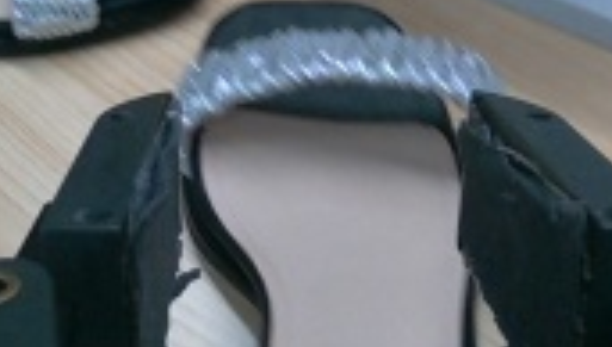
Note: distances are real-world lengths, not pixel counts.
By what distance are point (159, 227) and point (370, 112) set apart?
0.163 meters

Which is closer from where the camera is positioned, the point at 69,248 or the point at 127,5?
the point at 69,248

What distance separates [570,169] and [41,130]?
0.716ft

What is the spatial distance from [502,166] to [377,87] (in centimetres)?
15.1

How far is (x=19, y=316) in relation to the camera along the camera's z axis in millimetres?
63

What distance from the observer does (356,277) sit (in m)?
0.207

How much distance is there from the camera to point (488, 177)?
3.85 inches

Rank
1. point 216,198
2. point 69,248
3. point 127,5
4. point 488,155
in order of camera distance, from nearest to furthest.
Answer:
point 69,248, point 488,155, point 216,198, point 127,5

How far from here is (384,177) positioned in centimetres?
22.9

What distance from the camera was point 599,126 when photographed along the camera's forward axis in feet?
0.855

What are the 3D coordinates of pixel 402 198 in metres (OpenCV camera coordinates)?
(0.027, 0.007, 0.223)

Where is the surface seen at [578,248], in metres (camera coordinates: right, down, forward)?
(0.026, 0.007, 0.076)

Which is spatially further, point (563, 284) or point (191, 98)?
point (191, 98)

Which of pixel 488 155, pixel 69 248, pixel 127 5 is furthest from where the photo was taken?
pixel 127 5

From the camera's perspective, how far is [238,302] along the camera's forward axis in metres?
0.223

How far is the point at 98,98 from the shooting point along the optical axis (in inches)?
10.81

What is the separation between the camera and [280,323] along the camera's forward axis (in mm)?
198

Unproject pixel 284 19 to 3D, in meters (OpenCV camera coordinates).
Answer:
(-0.008, -0.055, 0.273)

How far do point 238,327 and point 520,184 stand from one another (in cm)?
14.3

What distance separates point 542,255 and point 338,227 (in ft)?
0.441

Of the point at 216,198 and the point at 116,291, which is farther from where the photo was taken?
the point at 216,198

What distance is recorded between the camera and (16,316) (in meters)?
0.063

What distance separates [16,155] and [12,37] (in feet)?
0.171
